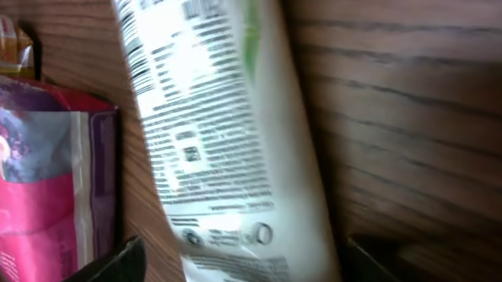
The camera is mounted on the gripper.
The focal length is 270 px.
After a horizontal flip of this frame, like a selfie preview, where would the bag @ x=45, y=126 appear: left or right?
Right.
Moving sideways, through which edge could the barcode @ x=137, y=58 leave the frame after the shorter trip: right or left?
Left.
